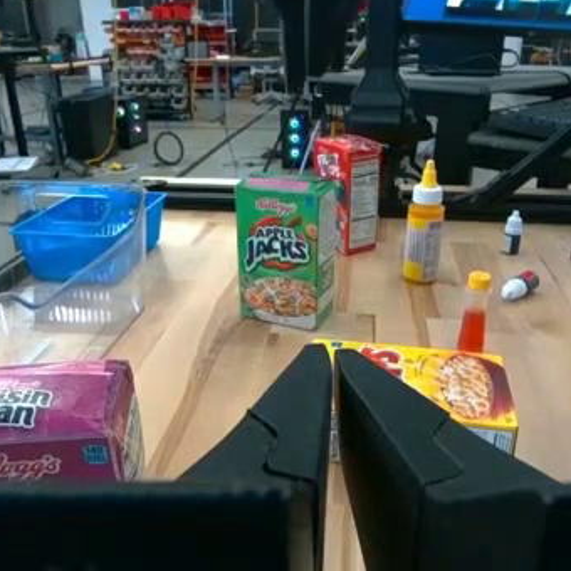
Give me the depth of the red box at column 346, row 153.
Options: 48 inches | 24 inches
Answer:
24 inches
To pick up the green box at column 286, row 204, how wide is it across?
Options: 2 inches | 3 inches
Answer:
3 inches
Which is farther away in this picture, the green box at column 286, row 204 or the pink Raisin Bran mini box at column 36, row 422?
Options: the pink Raisin Bran mini box | the green box
Answer:
the green box
The green box at column 286, row 204: how long?
Options: 5 inches | 16 inches | 29 inches | 9 inches
Answer:
5 inches
Find the distance between the pink Raisin Bran mini box at column 36, row 422 and the red box at column 346, row 153.
Options: 10 inches | 2 inches | 5 inches | 19 inches
Answer:
19 inches
